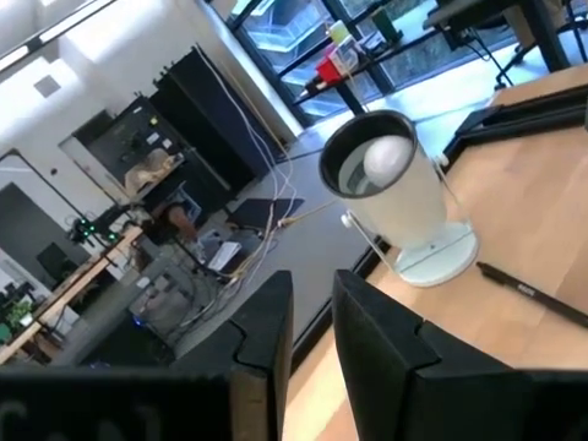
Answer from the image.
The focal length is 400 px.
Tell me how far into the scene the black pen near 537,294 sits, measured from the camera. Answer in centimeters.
Approximately 37.8 centimeters
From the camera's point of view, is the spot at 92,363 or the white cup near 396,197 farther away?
The spot at 92,363
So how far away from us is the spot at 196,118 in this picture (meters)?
Approximately 4.501 meters
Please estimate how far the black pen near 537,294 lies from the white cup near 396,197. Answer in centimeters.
Approximately 15.6 centimeters
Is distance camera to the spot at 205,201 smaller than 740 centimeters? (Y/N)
Y
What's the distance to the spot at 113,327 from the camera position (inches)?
Approximately 99.2 inches
